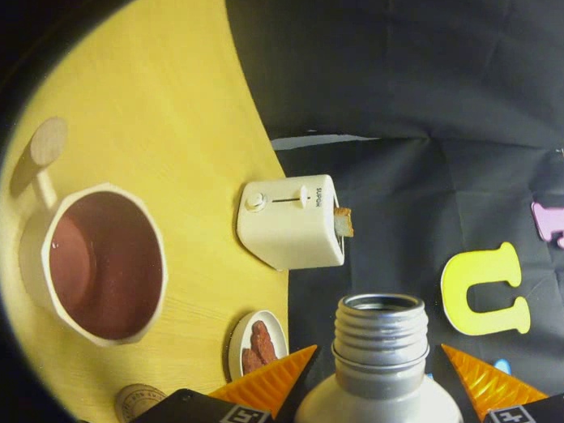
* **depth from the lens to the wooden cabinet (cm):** Wooden cabinet not visible.
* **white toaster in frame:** Yes.
